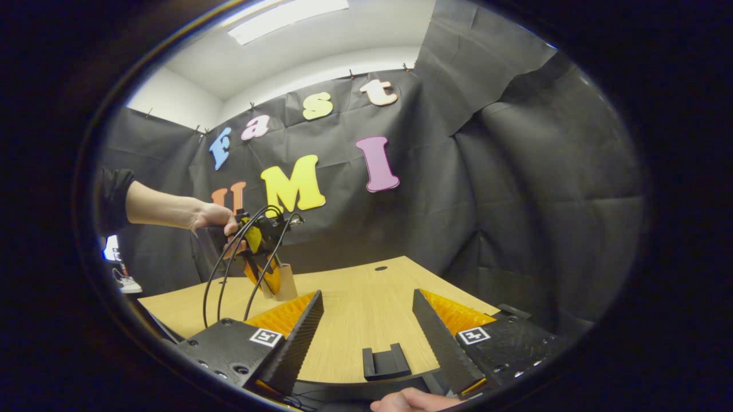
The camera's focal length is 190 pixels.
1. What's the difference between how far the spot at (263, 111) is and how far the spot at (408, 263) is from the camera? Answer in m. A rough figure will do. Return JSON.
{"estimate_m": 0.32}
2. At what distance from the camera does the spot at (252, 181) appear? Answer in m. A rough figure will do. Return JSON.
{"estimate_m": 0.92}
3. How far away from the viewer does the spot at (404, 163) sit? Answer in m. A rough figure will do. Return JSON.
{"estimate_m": 0.84}
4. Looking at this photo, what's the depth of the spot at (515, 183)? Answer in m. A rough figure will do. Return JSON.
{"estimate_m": 0.50}
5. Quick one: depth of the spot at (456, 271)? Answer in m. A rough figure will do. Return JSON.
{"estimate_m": 0.78}
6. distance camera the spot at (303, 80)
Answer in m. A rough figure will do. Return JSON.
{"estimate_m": 1.13}
